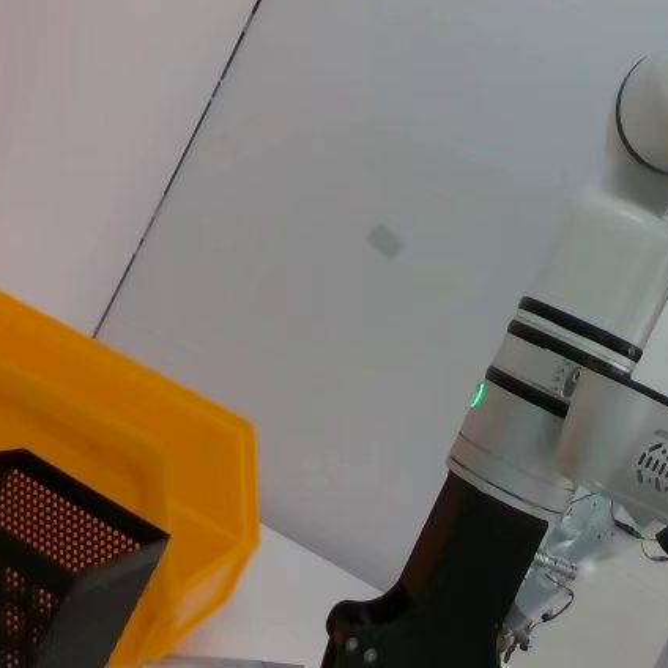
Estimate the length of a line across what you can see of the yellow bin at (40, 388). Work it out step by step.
Actual size: about 22.2 cm
Opposite edges: (4, 294), (221, 602)
Size in pixels = sqrt((221 - 4)^2 + (602 - 294)^2) = 377 px
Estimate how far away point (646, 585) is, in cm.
226.4
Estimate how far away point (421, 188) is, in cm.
82.9
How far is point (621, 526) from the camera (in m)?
1.849
